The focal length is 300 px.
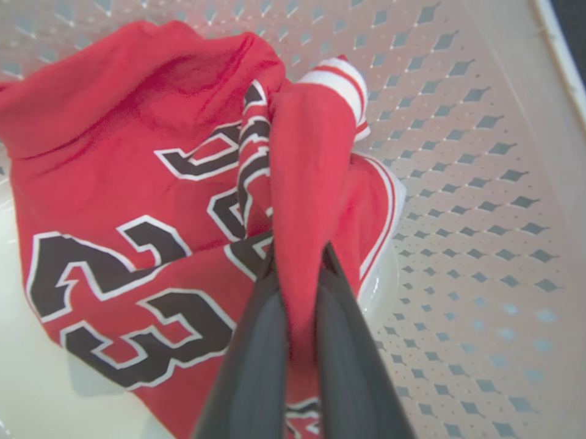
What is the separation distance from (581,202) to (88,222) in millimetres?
221

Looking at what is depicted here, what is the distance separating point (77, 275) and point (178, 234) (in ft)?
0.178

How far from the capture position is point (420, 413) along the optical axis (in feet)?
0.463

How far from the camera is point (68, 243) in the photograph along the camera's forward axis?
0.527 ft

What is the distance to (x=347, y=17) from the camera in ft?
0.408

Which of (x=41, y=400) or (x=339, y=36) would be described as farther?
(x=41, y=400)

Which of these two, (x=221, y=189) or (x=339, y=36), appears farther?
(x=221, y=189)

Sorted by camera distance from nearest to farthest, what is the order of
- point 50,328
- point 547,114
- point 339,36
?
1. point 547,114
2. point 339,36
3. point 50,328

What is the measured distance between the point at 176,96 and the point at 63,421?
19.1cm

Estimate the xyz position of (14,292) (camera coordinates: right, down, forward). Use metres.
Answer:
(-0.154, 0.040, 0.168)

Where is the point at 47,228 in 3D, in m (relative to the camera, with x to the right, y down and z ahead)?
(-0.129, 0.005, 0.160)

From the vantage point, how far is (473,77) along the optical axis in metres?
0.108

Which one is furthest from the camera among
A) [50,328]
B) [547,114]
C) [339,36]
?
[50,328]

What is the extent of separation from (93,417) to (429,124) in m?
0.239

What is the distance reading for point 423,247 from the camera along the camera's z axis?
0.169 m

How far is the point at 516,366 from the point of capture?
122mm

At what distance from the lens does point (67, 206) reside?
159mm

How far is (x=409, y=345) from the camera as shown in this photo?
0.548ft

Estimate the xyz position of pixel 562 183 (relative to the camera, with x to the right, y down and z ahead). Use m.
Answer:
(0.099, -0.013, 0.101)

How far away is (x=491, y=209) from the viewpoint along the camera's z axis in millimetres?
128

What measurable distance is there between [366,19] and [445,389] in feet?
0.568

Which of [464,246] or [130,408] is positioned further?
[130,408]

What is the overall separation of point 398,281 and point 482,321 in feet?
0.181
